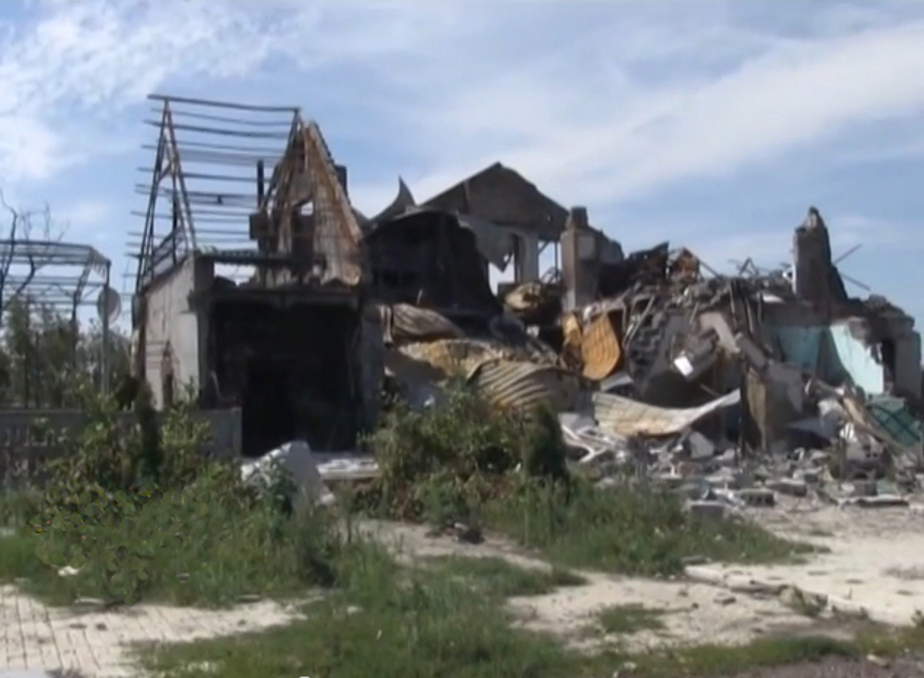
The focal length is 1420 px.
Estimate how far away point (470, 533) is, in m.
16.156
